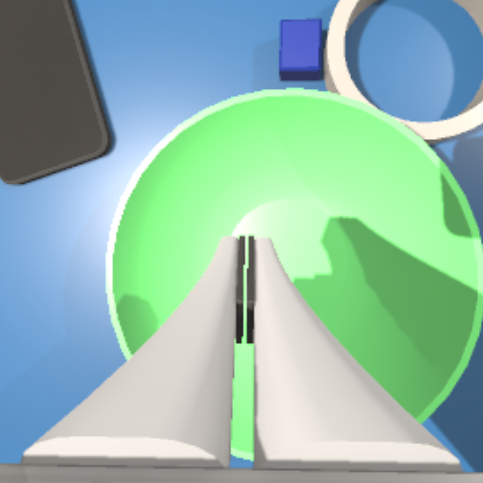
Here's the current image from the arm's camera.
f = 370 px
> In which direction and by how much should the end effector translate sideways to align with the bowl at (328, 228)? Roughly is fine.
right by 4 cm
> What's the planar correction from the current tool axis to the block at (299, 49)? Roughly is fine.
right by 3 cm, up by 4 cm
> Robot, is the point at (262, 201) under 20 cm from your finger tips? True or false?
true
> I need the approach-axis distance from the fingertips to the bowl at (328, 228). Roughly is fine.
7 cm
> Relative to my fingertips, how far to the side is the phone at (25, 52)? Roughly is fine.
left by 13 cm
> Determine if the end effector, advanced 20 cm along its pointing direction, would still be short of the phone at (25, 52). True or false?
false
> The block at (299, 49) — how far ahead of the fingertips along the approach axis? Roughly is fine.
11 cm
